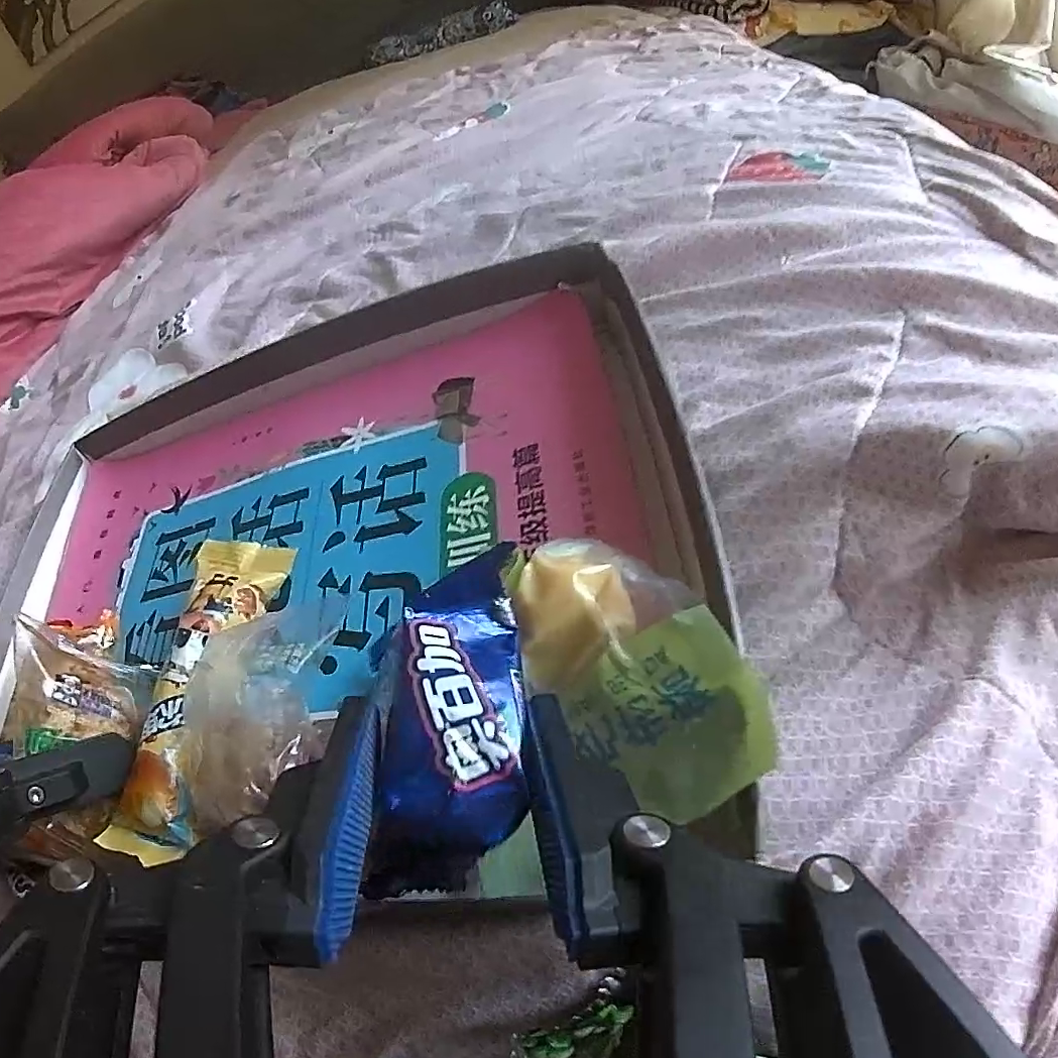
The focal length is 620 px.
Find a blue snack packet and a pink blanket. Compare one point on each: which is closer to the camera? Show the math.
Blue snack packet: at (449, 697), depth ≈ 10.5 cm
Pink blanket: at (28, 246), depth ≈ 56.1 cm
Compare the depths: 10.5 < 56.1
Answer: blue snack packet
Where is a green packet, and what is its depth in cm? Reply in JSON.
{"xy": [673, 706], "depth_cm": 12.0}
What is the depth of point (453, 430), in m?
0.23
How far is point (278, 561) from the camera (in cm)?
21.4
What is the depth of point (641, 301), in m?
0.24
